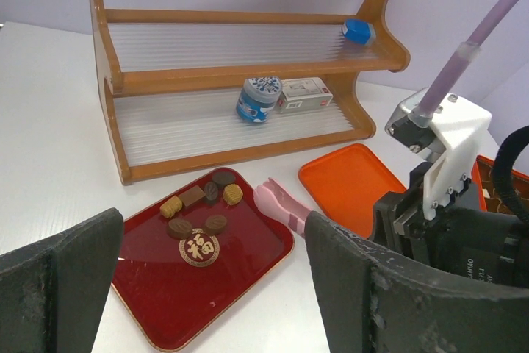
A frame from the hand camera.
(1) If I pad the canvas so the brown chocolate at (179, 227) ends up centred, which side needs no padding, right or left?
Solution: Right
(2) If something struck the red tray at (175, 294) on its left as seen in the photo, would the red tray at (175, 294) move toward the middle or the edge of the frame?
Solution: The middle
